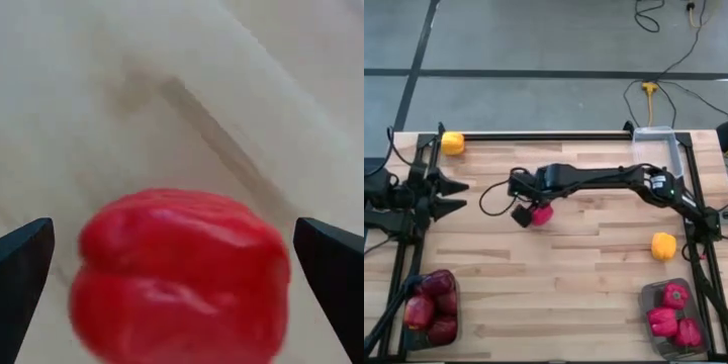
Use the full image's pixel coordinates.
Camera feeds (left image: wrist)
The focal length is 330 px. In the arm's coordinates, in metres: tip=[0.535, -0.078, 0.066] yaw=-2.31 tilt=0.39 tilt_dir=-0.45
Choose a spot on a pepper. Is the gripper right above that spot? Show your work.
Pepper: pixel (177, 278)
Going straight down, the gripper lands at: (183, 229)
Error right in the picture ≈ -0.003 m
Error up in the picture ≈ -0.019 m
Picture right, in the arm's axes = (cos(yaw), sin(yaw)) = (cos(-2.31), sin(-2.31)) = (-0.674, -0.739)
Picture up, in the arm's axes = (-sin(yaw), cos(yaw)) = (0.739, -0.674)
Move = error right × picture right + error up × picture up = -0.003 × (-0.674, -0.739) + (-0.019) × (0.739, -0.674) = (-0.012, 0.015) m
New position = tip + move = (0.535, -0.078) + (-0.012, 0.015) = (0.523, -0.063) m
Length of the move = √((-0.012)² + 0.015²) = 0.019 m
Lined up (within 0.02 m)? 0.019 < 0.02, so yes
